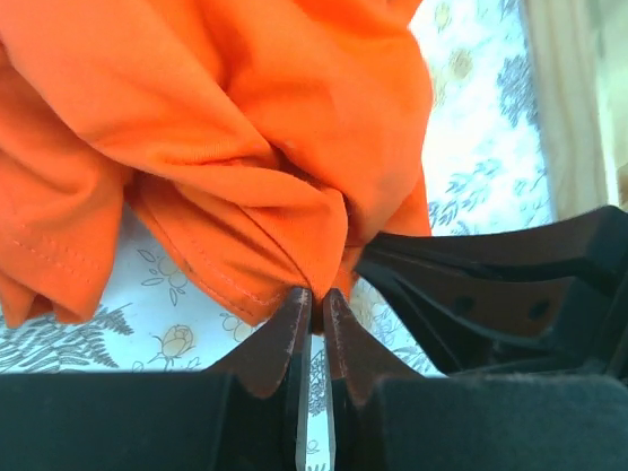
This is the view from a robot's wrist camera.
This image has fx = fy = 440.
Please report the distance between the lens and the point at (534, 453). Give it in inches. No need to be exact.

1 in

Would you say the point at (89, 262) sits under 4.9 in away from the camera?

No

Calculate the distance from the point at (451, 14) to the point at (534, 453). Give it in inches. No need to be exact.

14 in

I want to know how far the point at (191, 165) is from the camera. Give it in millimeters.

142 mm

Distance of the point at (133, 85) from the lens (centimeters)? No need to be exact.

13 cm

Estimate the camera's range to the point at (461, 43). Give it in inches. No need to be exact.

13 in

